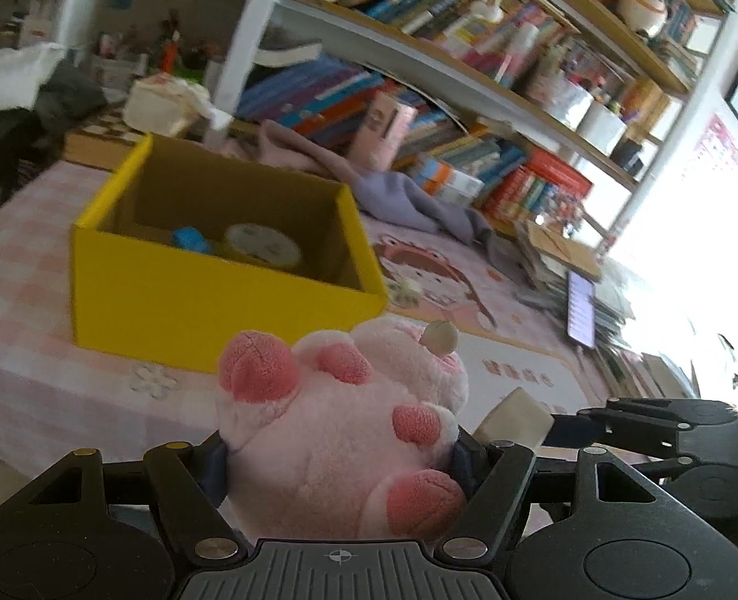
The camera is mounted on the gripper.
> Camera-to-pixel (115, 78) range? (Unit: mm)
approximately 708mm
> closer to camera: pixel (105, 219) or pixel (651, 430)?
pixel (651, 430)
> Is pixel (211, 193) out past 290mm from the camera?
yes
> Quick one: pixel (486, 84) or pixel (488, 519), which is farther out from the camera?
pixel (486, 84)
